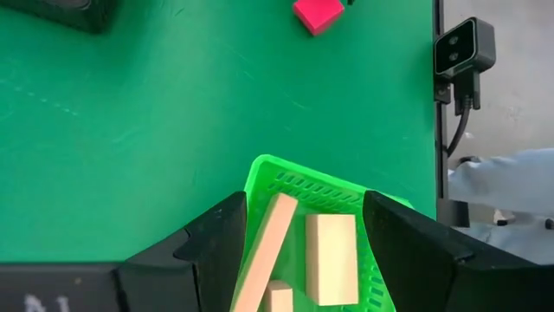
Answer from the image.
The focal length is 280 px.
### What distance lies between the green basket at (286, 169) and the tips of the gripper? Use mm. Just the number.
59

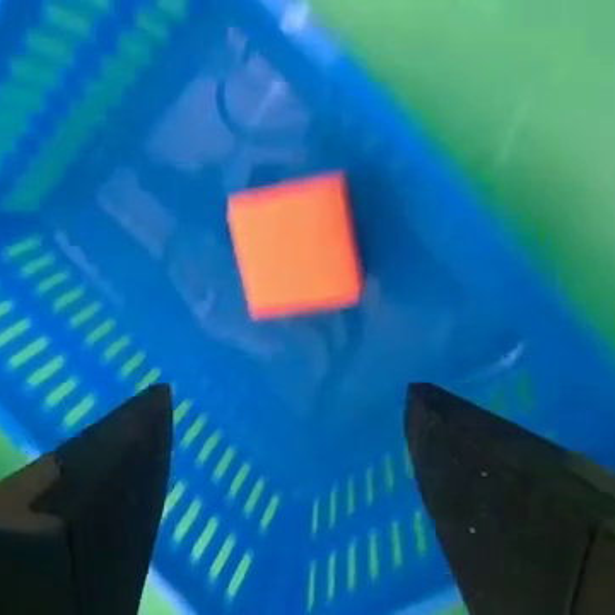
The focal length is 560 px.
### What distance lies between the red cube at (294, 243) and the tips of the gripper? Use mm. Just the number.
48

